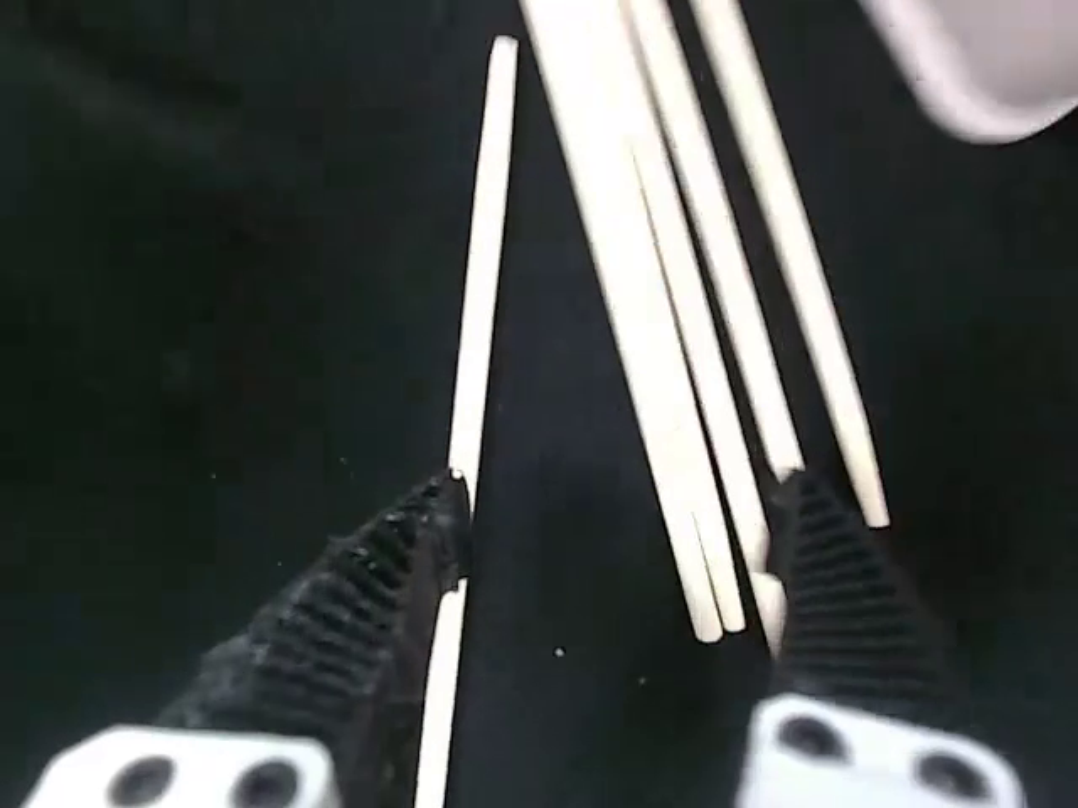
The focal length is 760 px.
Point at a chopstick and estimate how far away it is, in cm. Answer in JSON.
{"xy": [496, 138], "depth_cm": 14.9}
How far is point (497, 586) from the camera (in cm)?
16.0
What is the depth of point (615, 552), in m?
0.161
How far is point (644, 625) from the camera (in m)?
0.163
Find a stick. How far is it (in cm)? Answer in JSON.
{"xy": [585, 116], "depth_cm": 15.0}
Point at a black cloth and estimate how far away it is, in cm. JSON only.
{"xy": [238, 177], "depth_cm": 14.6}
